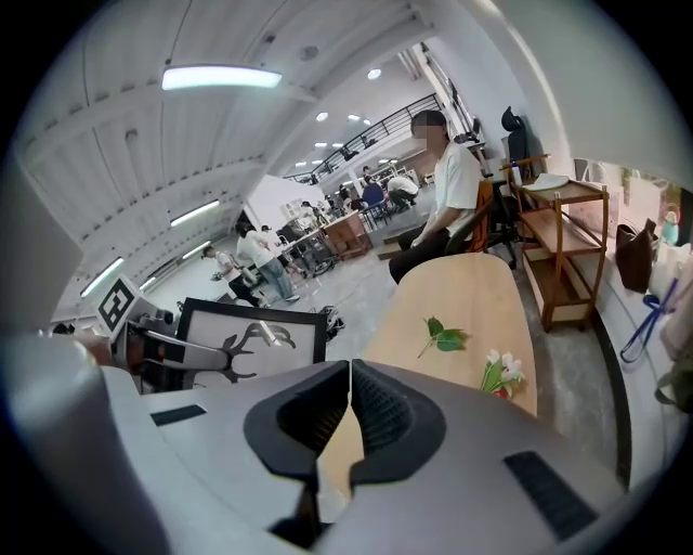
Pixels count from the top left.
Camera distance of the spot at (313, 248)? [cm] around 388.0 cm
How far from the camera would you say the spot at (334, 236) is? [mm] around 3007 mm
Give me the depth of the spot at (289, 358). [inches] around 7.4 in
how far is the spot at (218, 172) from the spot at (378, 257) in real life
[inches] around 135.0 in
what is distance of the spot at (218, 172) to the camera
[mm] around 2319 mm
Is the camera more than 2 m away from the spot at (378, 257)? yes
